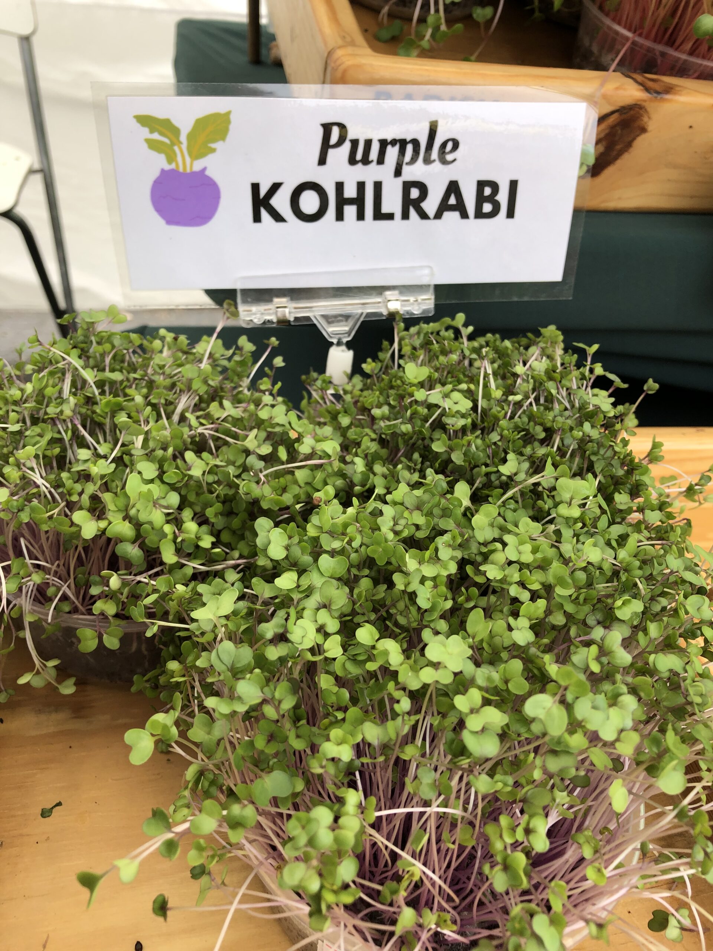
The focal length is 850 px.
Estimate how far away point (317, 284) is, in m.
0.348
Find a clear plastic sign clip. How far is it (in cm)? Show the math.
Position in the image: (335, 303)
Endpoints: (238, 309), (433, 298)
Size in the image = √((433 - 238)² + (309 - 298)²) = 195 px
Real size ≈ 8.2 cm
Distance = focal length · real size / size in the image = 850 · 8.2 / 195 = 35.7 cm
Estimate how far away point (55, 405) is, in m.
0.302
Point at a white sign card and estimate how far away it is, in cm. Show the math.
Position in the image: (343, 187)
Endpoints: (119, 187), (575, 187)
Size in the image = 575 - 119 = 456 px
Real size ≈ 17.9 cm
Distance = focal length · real size / size in the image = 850 · 17.9 / 456 = 33.4 cm
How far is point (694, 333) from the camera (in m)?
0.454
